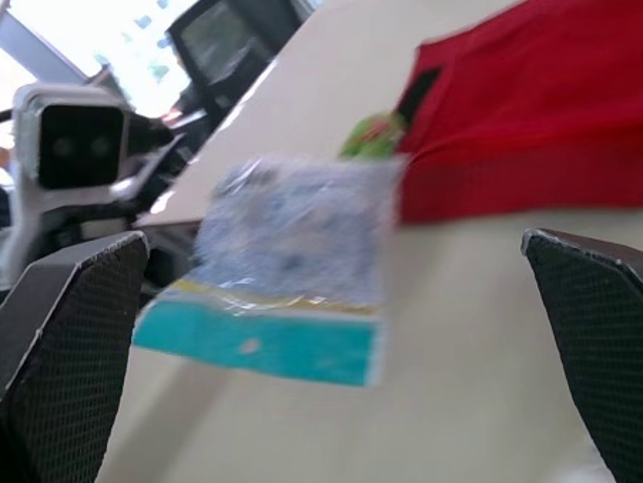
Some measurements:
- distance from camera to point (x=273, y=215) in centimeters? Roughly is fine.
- 22 centimetres
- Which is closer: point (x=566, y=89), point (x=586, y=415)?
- Point (x=586, y=415)
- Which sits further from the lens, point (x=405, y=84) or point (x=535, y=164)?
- Point (x=405, y=84)
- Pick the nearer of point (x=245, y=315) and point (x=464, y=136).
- Point (x=245, y=315)
